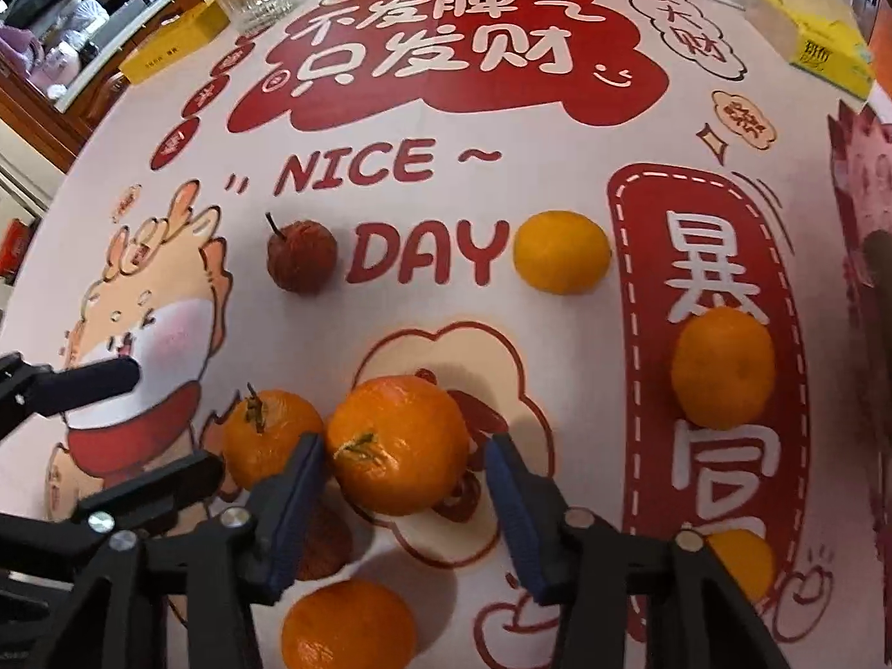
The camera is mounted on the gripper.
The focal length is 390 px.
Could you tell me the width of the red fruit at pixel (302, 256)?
My estimate is 30 mm.
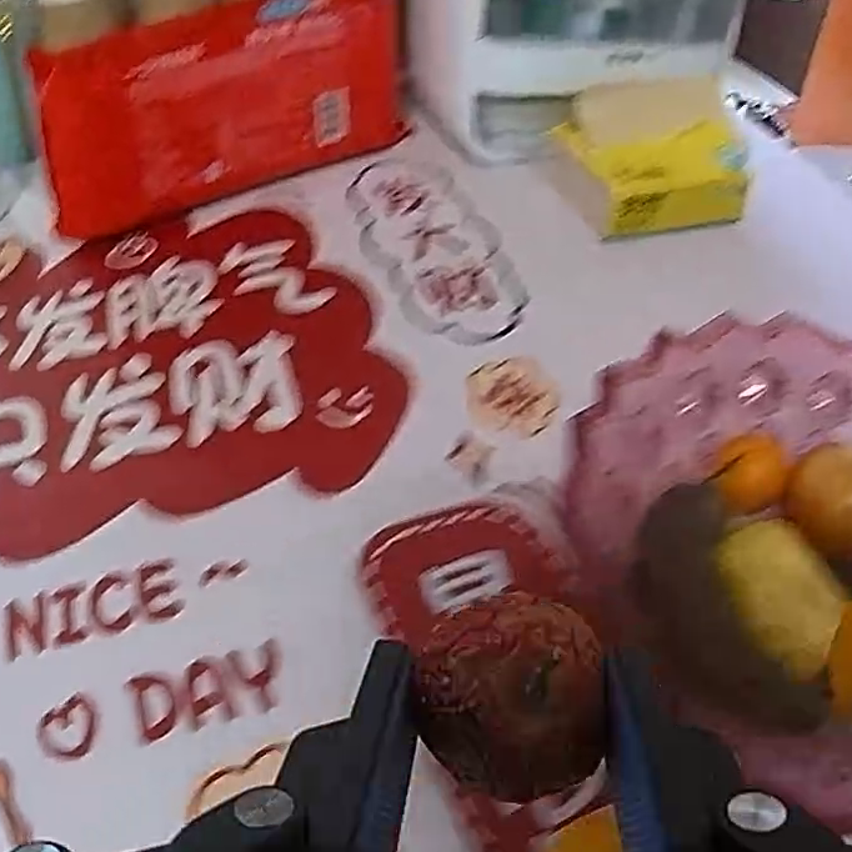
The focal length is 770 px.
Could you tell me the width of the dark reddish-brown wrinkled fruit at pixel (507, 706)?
My estimate is 28 mm.
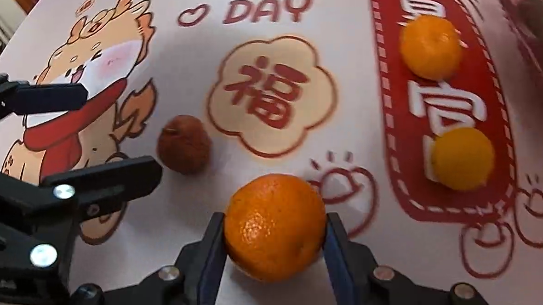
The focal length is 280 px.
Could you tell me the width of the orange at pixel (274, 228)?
My estimate is 40 mm.
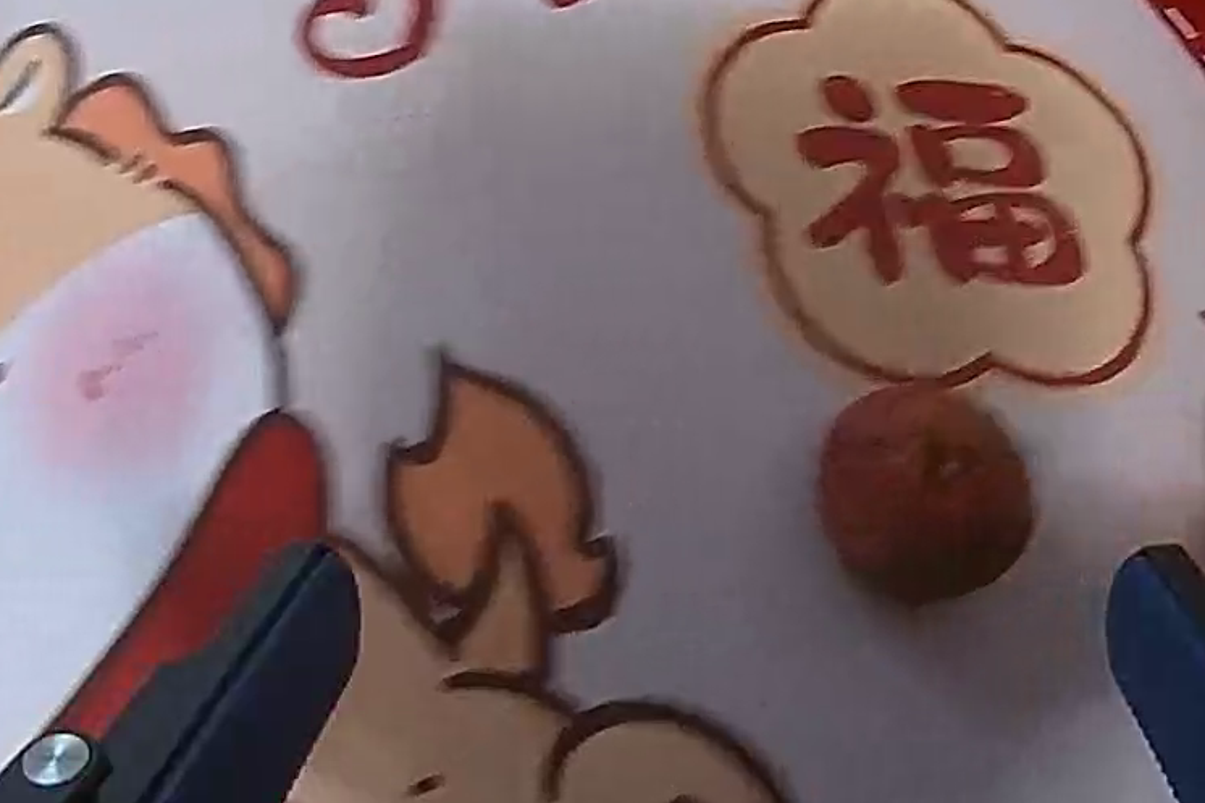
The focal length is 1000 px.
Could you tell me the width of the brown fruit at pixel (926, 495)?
My estimate is 30 mm.
